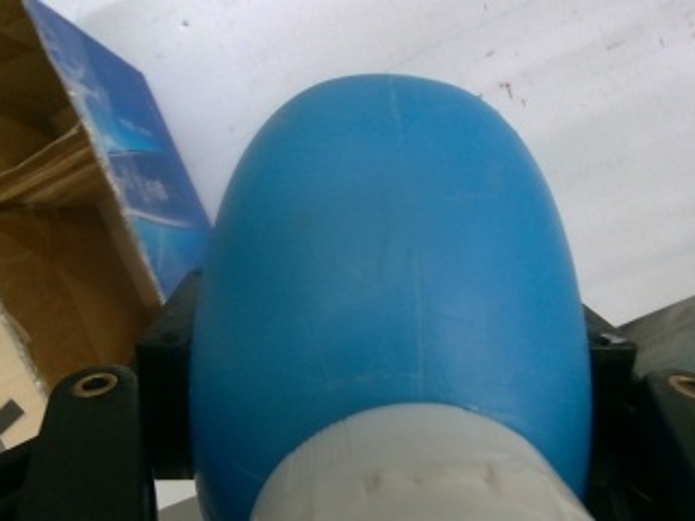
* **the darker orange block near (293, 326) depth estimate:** can't see any darker orange block
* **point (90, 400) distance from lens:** 64 mm
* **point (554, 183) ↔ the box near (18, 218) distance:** 437 mm
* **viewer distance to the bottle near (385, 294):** 65 mm
